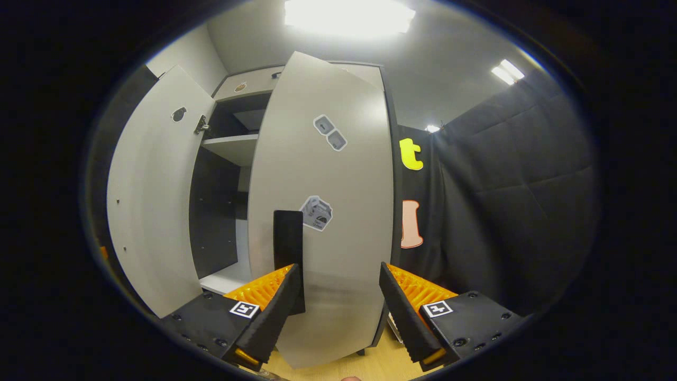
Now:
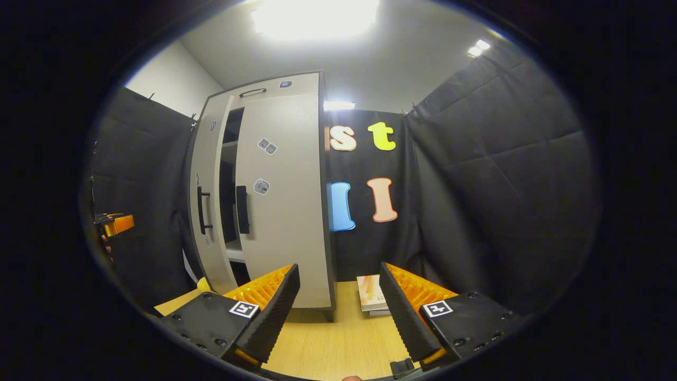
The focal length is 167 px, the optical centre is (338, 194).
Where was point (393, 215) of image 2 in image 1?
[419, 241]
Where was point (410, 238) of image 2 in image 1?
[430, 264]
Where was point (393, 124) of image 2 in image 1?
[420, 142]
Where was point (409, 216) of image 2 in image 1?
[431, 242]
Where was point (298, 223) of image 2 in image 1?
[357, 267]
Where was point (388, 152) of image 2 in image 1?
[416, 172]
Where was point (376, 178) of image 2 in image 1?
[405, 199]
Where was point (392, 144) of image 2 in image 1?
[420, 163]
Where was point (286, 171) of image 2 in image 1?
[350, 190]
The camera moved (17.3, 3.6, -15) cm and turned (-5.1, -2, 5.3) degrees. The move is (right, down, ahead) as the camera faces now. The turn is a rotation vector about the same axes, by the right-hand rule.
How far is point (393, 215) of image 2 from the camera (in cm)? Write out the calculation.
In image 1: (419, 241)
Lens distortion: too large to triangulate
Depth by eye ≈ 101.7 cm
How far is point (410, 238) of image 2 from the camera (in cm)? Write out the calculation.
In image 1: (430, 264)
Lens distortion: too large to triangulate
Depth by eye ≈ 101.6 cm
